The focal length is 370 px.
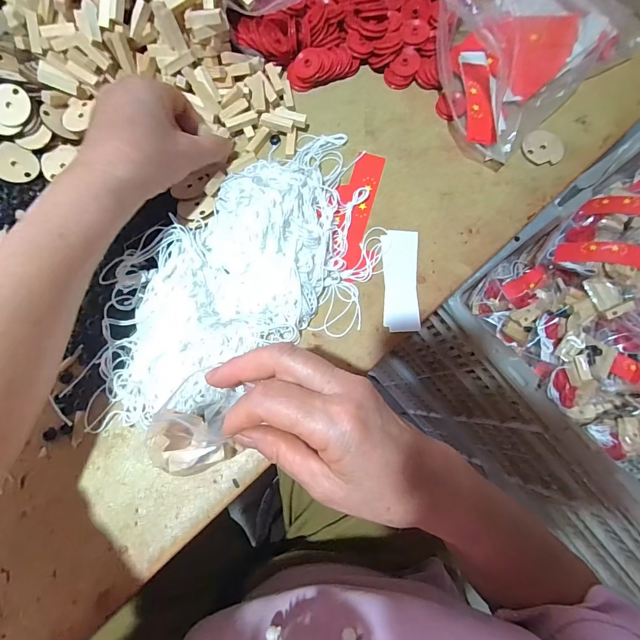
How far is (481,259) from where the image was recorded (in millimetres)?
330

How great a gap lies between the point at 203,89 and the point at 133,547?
386 millimetres

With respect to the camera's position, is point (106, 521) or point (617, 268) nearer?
point (106, 521)

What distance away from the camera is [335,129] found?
1.175ft

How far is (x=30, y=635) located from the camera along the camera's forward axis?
0.257 m

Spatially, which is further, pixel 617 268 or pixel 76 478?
pixel 617 268

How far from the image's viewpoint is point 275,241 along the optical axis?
0.942 feet

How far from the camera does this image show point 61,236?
0.706 ft

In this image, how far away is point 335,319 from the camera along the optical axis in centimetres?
31.6

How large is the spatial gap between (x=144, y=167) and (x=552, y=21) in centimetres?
41.1

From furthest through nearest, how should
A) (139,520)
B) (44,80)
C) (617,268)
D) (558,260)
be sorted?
(558,260) > (617,268) > (44,80) > (139,520)

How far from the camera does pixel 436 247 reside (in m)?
0.330

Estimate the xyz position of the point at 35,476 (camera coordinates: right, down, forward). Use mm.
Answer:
(-222, 122, 285)

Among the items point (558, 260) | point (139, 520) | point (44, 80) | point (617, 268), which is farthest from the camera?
point (558, 260)

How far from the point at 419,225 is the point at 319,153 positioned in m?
0.117

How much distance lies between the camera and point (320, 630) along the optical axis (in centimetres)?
26.6

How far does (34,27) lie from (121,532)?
1.407 ft

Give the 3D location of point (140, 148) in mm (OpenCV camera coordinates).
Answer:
(-121, -116, 247)

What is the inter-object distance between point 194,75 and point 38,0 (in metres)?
0.140

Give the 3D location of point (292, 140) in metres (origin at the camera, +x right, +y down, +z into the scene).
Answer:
(-0.026, -0.169, 0.345)

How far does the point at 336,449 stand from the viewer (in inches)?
7.01

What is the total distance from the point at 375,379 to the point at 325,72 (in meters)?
0.850

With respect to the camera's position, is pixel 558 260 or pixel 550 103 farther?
pixel 558 260
